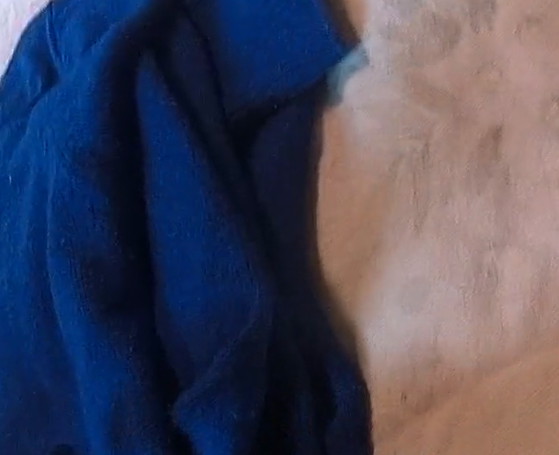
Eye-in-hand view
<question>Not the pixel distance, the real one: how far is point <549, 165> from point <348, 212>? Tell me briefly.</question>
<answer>Roughly 54 mm in a straight line.</answer>
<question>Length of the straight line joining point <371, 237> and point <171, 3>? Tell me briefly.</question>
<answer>~109 mm</answer>
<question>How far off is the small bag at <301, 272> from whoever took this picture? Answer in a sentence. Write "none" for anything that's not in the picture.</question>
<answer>none</answer>
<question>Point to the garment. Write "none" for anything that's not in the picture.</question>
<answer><131, 249></answer>
